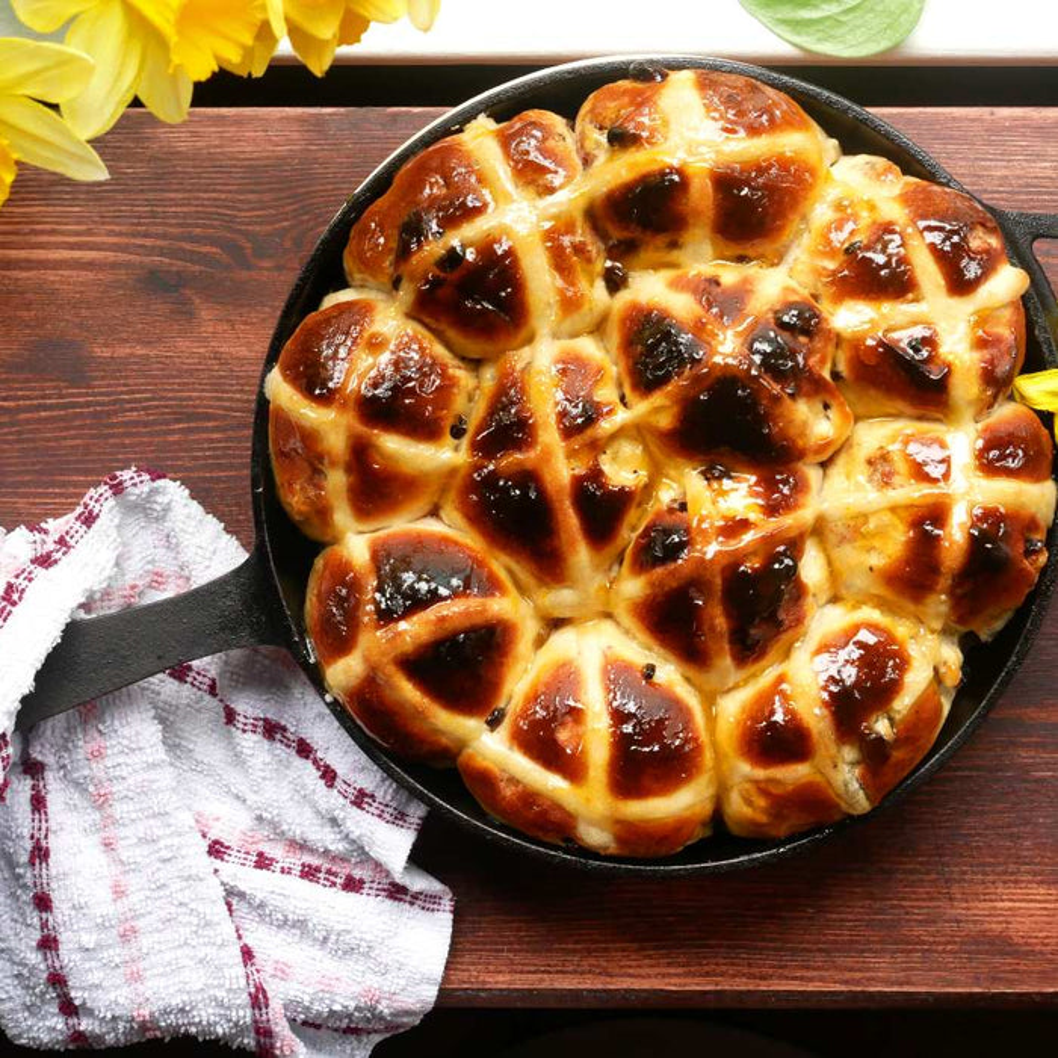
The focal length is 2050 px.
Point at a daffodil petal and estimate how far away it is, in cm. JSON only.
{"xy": [162, 82], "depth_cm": 68.6}
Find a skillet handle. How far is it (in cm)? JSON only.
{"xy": [154, 640], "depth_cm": 78.8}
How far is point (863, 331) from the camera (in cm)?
74.1
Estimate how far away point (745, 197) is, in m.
0.74
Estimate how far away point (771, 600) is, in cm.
73.3
